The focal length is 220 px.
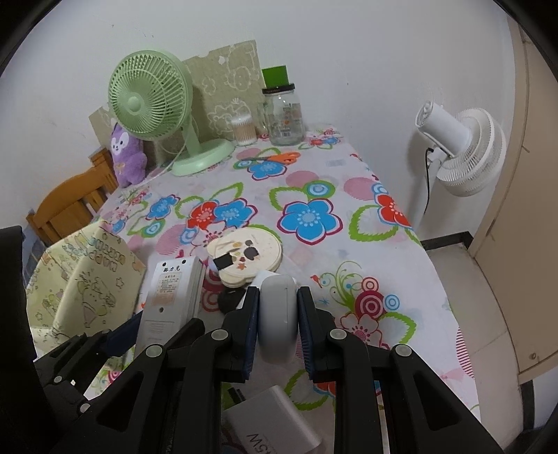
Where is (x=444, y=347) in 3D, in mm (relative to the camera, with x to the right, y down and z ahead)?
(147, 95, 127)

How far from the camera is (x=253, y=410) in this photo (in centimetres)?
11.1

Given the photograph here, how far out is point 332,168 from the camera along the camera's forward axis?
1.149 ft

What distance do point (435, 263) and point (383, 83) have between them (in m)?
0.952

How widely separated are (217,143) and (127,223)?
30.7 centimetres

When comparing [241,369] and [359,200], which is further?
[359,200]

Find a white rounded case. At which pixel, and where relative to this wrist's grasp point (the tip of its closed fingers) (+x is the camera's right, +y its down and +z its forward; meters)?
(278, 320), offset (0.000, 0.003, -0.028)

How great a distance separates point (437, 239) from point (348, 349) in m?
1.234

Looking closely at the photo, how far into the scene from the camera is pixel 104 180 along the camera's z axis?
1.851ft

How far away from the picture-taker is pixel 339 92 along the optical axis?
47.9 cm

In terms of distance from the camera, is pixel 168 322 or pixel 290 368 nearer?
pixel 168 322

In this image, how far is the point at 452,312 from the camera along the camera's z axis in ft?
0.479

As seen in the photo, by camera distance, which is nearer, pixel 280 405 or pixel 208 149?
pixel 280 405

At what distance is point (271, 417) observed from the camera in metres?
0.107

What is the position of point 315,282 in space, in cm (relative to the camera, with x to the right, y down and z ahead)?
(3.7, 4.2, 20.5)

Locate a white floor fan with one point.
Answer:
[460,150]

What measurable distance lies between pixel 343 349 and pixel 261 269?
15.0cm

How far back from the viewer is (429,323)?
0.484ft

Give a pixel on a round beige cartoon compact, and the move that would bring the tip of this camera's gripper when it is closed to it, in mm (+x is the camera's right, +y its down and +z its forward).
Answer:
[246, 253], offset (-34, -21, 97)

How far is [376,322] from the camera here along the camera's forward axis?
6.42 inches
